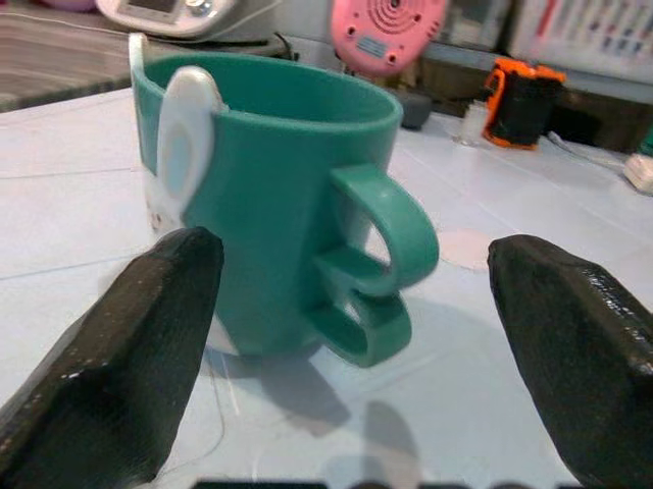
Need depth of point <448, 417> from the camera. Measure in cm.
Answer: approximately 15.1 cm
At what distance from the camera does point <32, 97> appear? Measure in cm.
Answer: approximately 38.6 cm
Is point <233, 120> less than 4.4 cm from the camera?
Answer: no
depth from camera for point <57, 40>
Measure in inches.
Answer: approximately 23.8 in
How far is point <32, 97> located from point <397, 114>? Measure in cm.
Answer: approximately 40.8 cm
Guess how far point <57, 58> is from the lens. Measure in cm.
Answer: approximately 51.6 cm
